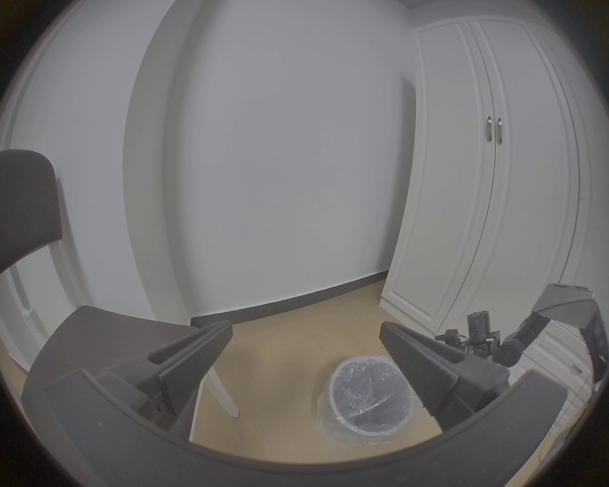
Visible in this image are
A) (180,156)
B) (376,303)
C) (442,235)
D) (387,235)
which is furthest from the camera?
(387,235)

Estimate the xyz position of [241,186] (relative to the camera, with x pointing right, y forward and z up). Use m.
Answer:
(-0.233, 0.573, 0.217)

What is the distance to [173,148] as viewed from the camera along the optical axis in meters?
0.409

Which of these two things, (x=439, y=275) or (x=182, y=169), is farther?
(x=439, y=275)

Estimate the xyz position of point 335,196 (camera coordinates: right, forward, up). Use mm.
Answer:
(158, 788, 238)

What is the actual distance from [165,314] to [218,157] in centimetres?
53.6

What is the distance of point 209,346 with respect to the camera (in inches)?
2.68

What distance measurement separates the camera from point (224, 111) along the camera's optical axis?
1.444 ft

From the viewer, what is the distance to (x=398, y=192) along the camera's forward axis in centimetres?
102.4

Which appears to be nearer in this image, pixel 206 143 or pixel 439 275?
pixel 206 143

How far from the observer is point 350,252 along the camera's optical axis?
3.213 feet

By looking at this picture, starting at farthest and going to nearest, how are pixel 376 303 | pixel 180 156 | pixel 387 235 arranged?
pixel 387 235 > pixel 376 303 > pixel 180 156

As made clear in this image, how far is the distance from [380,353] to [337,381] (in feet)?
1.430

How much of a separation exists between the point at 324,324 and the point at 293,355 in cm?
25.1

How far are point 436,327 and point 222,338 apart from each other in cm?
97.7

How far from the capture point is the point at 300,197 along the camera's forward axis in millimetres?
704

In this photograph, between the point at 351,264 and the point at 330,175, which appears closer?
the point at 330,175

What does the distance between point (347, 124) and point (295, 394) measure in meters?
1.177

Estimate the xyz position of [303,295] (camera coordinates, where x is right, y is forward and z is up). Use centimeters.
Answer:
(0.0, 91.2, -29.3)

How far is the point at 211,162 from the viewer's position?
491 millimetres

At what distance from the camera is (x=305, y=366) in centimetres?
58.2

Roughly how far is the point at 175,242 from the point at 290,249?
1.605 ft

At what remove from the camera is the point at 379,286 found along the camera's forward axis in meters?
1.208
